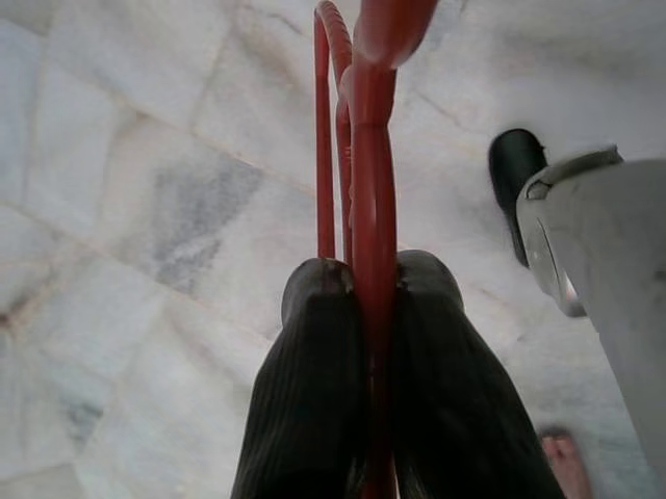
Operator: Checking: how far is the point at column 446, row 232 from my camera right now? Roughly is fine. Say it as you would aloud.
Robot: Twenty-four inches.
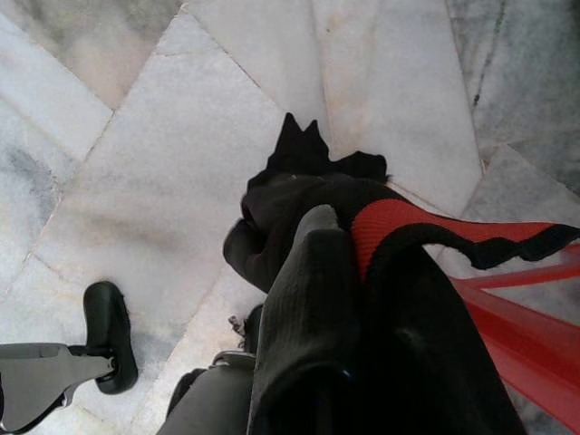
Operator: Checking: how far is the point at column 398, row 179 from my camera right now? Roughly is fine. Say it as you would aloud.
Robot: Twenty-six inches.
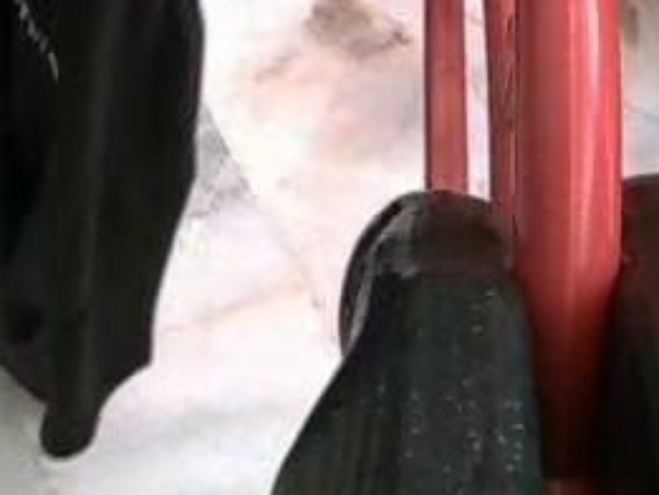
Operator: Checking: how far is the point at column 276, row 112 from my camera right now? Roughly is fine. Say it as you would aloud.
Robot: Forty-three inches.
